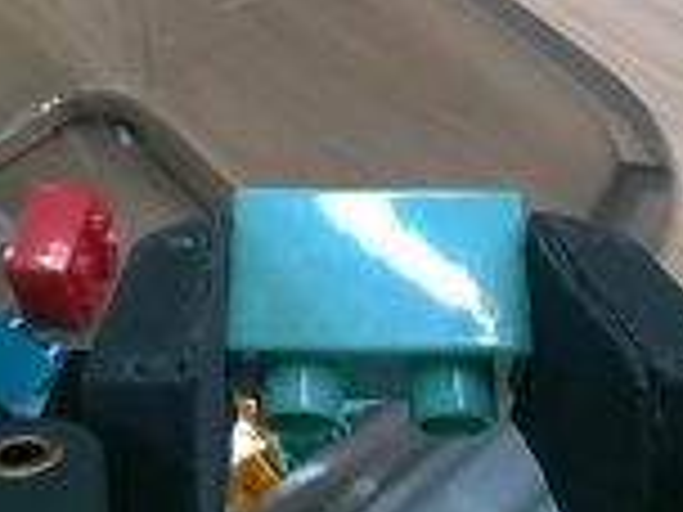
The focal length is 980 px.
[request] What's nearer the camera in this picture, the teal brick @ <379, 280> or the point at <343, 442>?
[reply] the teal brick @ <379, 280>
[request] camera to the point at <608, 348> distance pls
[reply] 7.8 centimeters
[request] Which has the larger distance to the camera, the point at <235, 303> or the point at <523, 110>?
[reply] the point at <523, 110>
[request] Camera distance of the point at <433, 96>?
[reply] 23.8 centimeters
